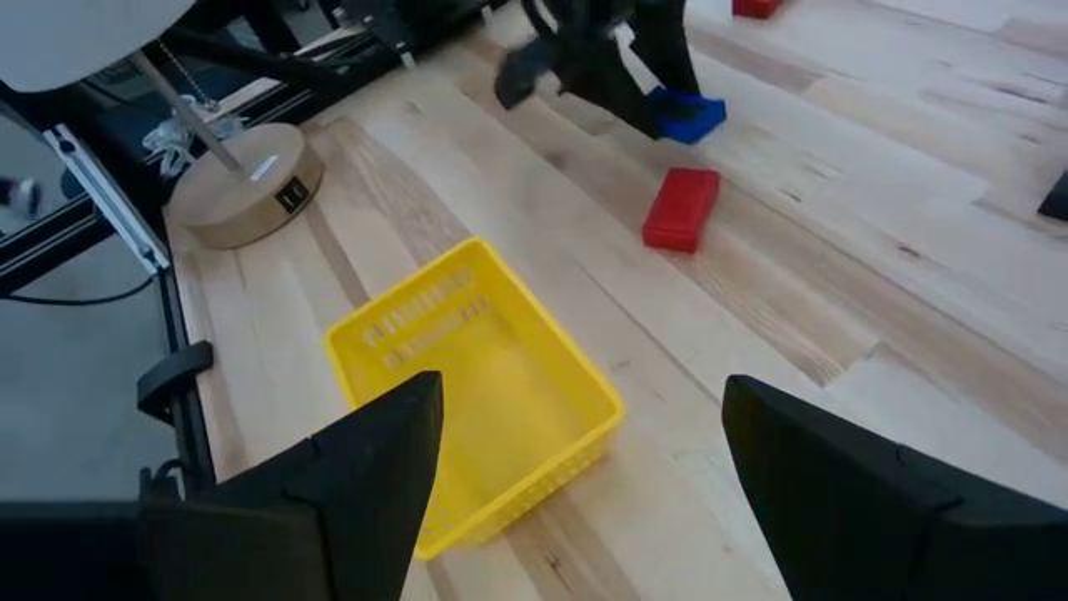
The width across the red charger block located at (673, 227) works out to 1.4 inches.
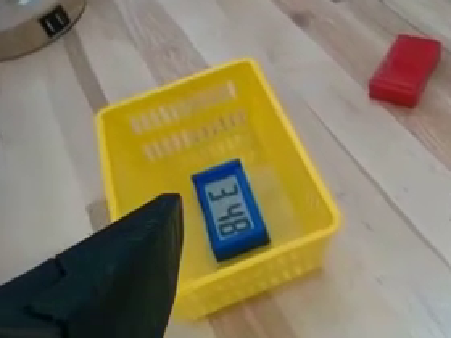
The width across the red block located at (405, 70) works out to 1.4 inches.
